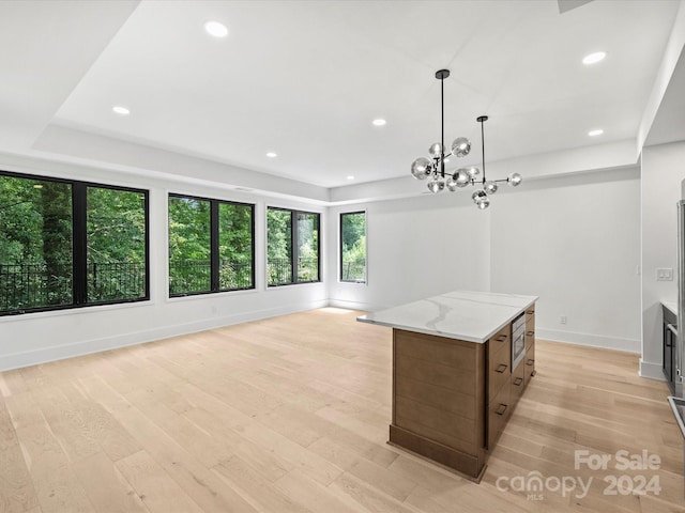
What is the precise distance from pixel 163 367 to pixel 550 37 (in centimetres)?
491

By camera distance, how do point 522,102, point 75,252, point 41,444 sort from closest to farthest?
point 41,444 < point 522,102 < point 75,252

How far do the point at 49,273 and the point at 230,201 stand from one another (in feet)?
9.51

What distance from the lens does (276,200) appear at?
23.0 feet

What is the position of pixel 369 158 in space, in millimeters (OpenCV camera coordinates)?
(441, -1583, 5203)

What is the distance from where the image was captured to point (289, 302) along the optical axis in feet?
24.0

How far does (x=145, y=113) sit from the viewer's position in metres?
3.42

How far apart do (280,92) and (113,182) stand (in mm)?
3279

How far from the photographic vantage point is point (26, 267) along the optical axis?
13.2 feet

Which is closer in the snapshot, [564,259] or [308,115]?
[308,115]

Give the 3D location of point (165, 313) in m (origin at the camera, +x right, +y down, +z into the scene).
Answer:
(-2.89, 0.93, 5.25)

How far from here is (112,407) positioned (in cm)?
291

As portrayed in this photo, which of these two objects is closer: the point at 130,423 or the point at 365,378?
the point at 130,423

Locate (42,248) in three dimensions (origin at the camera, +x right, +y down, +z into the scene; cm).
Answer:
(-386, -10, 414)

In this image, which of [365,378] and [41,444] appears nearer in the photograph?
[41,444]

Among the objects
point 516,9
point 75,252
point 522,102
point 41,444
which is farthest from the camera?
point 75,252

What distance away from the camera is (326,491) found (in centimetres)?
188

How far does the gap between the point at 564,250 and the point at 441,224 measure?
2.11 meters

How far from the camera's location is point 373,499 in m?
1.81

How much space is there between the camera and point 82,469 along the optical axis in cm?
209

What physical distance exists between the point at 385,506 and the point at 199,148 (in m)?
4.66

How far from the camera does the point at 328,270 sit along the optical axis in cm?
835

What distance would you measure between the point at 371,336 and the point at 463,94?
3.72 metres
